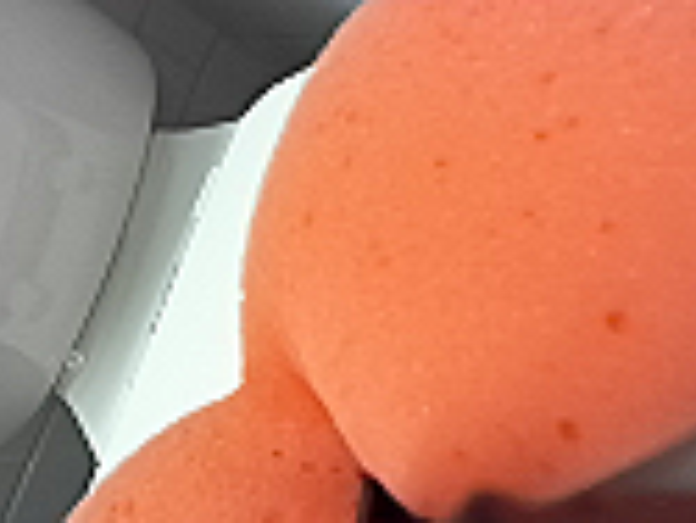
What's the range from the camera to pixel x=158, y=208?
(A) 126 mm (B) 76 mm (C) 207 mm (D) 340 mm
D
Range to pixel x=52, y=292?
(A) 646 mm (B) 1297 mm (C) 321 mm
C
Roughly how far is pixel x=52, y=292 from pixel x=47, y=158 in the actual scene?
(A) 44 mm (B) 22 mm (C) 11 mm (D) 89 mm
D
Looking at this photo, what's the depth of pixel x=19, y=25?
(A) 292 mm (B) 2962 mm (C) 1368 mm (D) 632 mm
A
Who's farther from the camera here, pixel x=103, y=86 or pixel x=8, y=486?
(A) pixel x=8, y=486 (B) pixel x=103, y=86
A
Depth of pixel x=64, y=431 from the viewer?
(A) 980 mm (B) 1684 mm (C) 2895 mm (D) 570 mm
D
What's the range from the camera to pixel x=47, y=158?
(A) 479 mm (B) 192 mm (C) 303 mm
C
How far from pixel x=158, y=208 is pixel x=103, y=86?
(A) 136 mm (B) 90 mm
B
